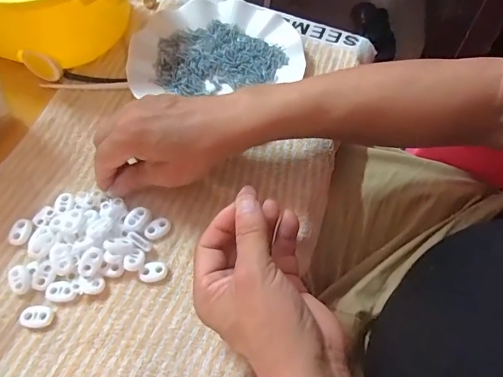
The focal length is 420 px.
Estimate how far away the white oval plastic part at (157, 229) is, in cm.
35.4
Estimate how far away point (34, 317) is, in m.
0.307
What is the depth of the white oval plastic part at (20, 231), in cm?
34.4
